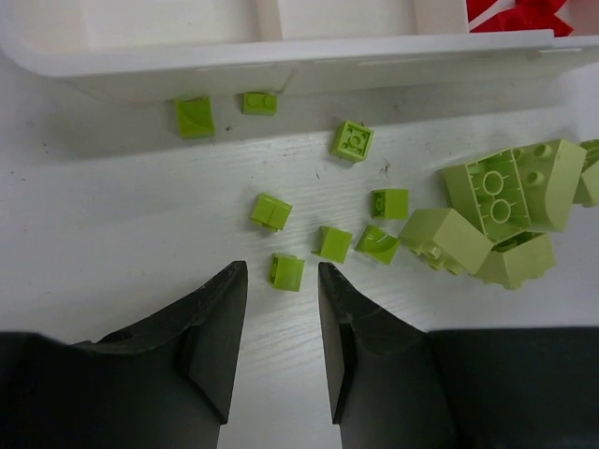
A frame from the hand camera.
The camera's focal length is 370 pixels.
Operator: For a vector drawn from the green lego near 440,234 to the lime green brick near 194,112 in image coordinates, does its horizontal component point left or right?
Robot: left
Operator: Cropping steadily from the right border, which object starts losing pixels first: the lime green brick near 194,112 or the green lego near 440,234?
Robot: the green lego
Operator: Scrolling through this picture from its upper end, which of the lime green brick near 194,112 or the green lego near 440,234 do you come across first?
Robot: the lime green brick
